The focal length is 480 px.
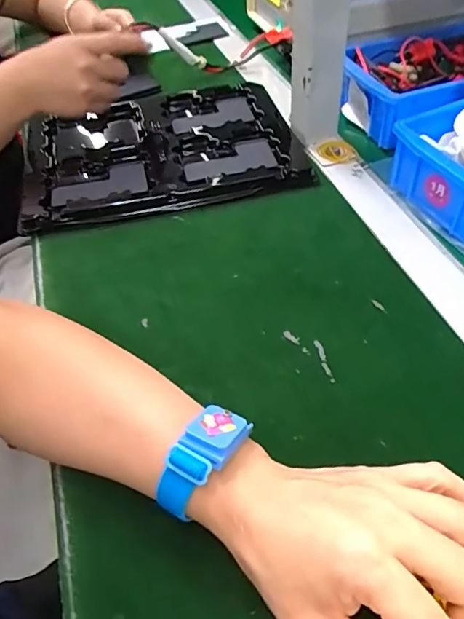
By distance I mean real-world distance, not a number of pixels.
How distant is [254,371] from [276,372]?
0.050 feet

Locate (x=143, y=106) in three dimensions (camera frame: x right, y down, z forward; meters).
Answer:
(-0.111, -0.254, 0.601)

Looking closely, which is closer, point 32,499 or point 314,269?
point 314,269

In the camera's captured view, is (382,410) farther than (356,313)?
No

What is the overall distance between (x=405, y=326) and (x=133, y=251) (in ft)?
0.796

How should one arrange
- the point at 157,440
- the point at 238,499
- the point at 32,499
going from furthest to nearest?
1. the point at 32,499
2. the point at 157,440
3. the point at 238,499

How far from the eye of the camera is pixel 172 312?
0.394m

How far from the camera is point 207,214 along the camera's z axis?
0.469 metres

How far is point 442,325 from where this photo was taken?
1.189 feet

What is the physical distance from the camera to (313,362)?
35.2 cm

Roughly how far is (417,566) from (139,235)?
1.137ft

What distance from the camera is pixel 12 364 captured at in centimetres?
27.7

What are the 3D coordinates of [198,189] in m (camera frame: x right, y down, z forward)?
(-0.033, -0.118, 0.472)

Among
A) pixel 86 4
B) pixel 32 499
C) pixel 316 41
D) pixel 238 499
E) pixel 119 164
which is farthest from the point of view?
pixel 32 499

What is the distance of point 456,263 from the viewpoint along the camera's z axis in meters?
0.407

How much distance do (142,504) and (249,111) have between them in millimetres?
435

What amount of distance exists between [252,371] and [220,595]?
0.143 meters

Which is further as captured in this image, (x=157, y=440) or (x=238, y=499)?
(x=157, y=440)

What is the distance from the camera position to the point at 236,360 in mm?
356

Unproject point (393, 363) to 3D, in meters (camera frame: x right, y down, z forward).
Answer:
(0.116, 0.039, 0.345)

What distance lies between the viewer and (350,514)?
0.211 meters

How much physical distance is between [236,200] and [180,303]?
0.449 ft

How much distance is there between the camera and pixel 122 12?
2.472ft
